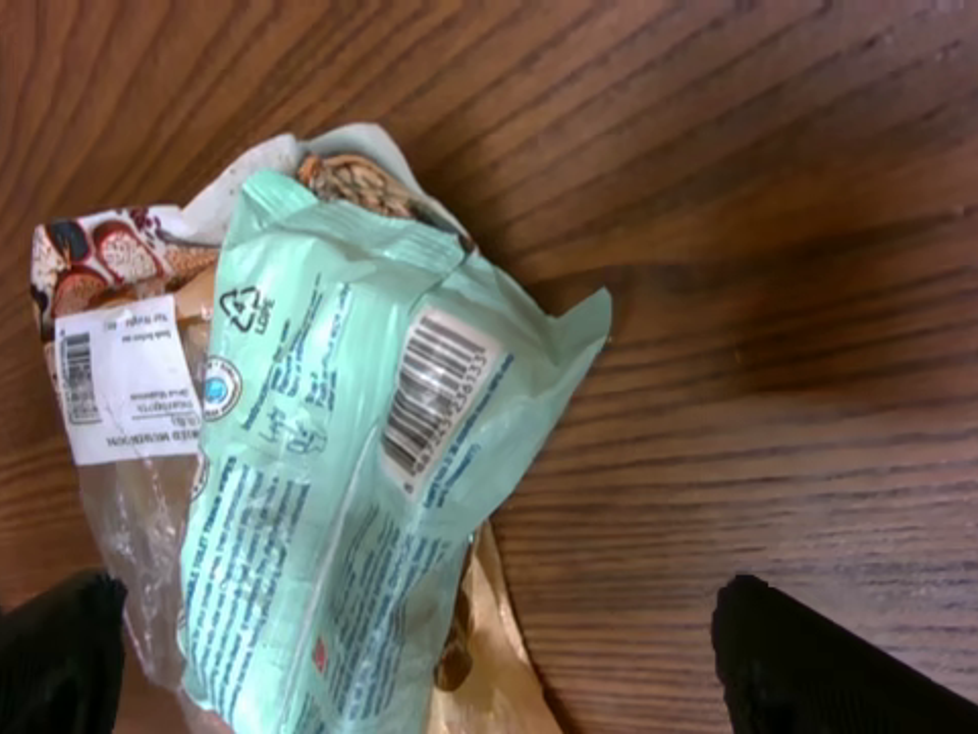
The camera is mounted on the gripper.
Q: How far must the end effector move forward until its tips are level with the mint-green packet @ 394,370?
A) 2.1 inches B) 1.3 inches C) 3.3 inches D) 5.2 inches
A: B)
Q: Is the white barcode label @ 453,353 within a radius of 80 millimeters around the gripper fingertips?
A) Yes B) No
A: A)
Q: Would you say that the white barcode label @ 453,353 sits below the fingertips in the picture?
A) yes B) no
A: B)
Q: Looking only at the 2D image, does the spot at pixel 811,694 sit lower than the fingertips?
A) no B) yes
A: B)
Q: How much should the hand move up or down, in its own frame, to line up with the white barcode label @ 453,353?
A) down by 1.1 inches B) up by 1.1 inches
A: B)
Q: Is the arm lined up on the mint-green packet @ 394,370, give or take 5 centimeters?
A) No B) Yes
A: B)
